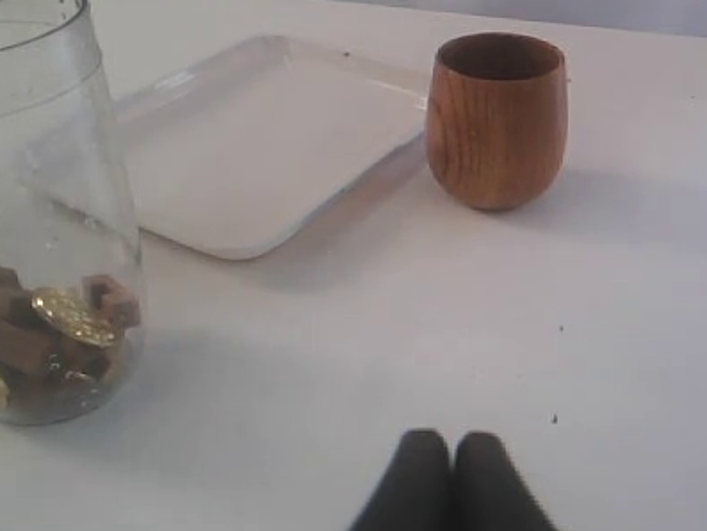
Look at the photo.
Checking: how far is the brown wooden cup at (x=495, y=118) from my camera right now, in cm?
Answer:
43.4 centimeters
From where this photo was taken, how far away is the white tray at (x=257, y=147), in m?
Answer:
0.523 meters
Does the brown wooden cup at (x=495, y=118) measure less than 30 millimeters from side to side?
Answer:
no
